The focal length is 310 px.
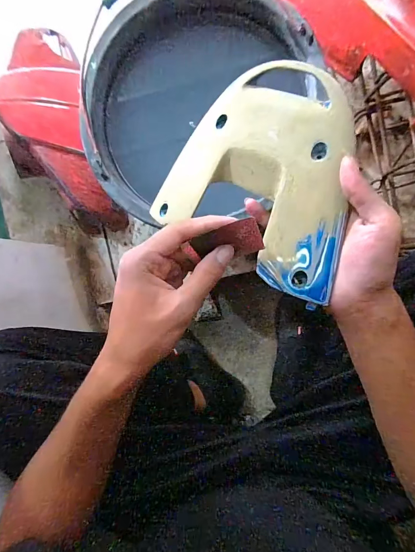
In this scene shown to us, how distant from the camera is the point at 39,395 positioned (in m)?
0.367

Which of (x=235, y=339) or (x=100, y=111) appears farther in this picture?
(x=235, y=339)

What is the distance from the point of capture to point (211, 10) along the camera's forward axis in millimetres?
426

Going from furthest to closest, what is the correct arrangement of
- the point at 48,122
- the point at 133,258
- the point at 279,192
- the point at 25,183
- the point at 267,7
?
1. the point at 25,183
2. the point at 48,122
3. the point at 267,7
4. the point at 279,192
5. the point at 133,258

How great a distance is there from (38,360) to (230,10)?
19.94 inches

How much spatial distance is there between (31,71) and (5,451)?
57.4 cm

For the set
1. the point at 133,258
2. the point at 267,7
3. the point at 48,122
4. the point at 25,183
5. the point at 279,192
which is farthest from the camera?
the point at 25,183

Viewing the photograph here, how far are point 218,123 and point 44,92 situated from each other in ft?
1.387

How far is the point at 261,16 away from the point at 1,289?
0.508 meters

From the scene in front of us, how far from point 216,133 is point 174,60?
22.8cm

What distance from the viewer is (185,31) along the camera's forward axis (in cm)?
43.8

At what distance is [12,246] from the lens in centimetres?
51.0

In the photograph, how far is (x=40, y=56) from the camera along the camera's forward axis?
0.597 m

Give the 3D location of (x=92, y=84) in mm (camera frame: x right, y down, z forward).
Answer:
(-152, -253, 430)

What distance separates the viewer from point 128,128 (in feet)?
1.563

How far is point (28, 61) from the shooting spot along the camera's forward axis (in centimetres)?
57.7

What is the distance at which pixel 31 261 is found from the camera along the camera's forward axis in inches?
20.90

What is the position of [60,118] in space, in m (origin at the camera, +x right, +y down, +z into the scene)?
(-0.265, -0.283, 0.582)

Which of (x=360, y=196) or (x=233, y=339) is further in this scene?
(x=233, y=339)

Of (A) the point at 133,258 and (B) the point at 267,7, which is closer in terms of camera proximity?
(A) the point at 133,258

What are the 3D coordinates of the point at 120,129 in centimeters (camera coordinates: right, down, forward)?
(-12.7, -21.4, 47.3)

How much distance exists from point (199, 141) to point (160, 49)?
0.222m

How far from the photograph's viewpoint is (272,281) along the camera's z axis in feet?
0.927
